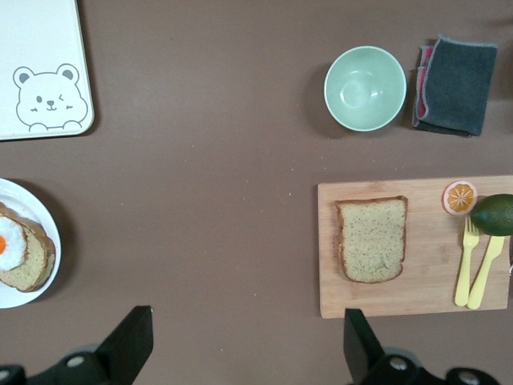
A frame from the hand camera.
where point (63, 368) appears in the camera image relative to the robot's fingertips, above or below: Below.
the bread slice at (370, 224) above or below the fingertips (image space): Above.
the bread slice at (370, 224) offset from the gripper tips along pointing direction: 36.2 centimetres.
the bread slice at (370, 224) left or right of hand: Right.
